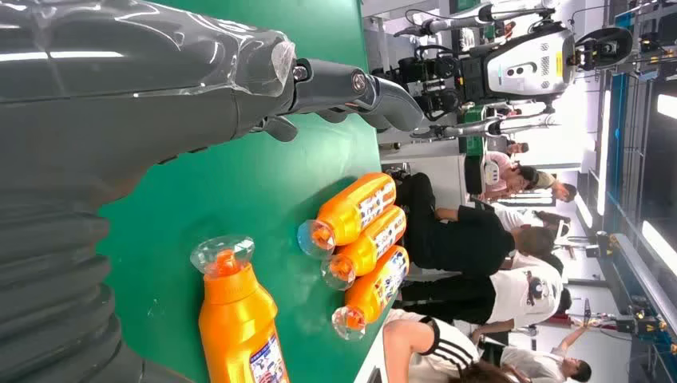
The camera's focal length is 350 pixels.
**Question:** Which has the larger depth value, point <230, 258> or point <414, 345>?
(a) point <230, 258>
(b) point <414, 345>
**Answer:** b

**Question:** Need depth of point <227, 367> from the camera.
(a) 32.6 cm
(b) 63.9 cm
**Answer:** a

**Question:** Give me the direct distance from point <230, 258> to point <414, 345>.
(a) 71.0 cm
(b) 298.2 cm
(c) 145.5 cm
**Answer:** a

